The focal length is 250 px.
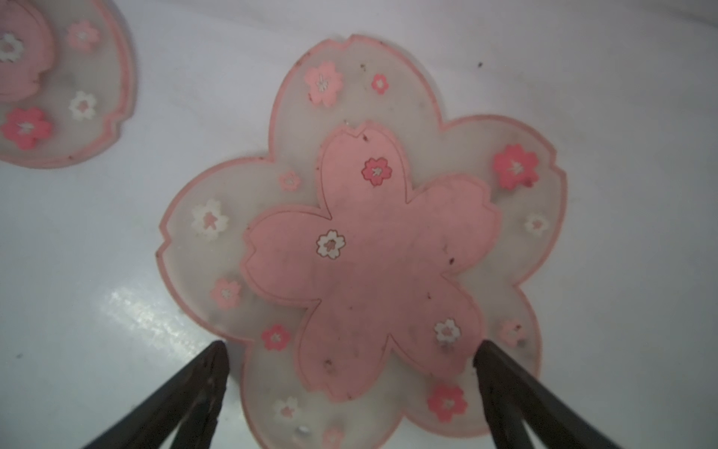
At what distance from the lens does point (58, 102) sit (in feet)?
0.301

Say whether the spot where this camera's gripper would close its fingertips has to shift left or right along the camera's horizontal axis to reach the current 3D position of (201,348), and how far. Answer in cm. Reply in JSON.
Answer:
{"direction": "left", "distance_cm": 5.7}

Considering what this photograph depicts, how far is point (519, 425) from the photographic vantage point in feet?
0.258

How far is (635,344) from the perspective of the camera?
0.105 meters

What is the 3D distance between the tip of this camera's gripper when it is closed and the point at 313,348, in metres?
0.014

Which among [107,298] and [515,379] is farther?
[107,298]

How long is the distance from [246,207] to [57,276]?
0.246 feet

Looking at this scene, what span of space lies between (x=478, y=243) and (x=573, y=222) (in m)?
0.040

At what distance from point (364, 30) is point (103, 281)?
0.134 metres

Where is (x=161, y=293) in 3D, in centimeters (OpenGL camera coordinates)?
(-7.2, -3.0, -9.7)

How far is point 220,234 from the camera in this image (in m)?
0.097

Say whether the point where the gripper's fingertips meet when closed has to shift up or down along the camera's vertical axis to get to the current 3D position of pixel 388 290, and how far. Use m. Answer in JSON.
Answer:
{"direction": "up", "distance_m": 0.021}

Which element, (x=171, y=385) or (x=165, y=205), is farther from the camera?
(x=165, y=205)

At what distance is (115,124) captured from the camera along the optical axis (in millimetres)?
93

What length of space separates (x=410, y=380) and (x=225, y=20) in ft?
0.489

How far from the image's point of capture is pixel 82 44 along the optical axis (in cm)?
9.1

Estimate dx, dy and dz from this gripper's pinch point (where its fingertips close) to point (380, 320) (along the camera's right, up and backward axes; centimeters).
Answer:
(1.3, 1.0, -0.6)

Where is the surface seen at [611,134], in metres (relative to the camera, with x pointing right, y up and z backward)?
(0.106, 0.029, -0.101)

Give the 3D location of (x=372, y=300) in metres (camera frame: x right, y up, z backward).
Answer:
(0.009, -0.033, -0.100)

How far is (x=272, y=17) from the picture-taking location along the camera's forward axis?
9.4cm

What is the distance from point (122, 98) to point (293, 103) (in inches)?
2.48

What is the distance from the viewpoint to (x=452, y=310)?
101mm

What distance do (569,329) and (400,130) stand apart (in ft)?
0.339

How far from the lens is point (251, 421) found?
0.328 ft

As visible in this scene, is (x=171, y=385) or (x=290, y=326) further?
(x=290, y=326)
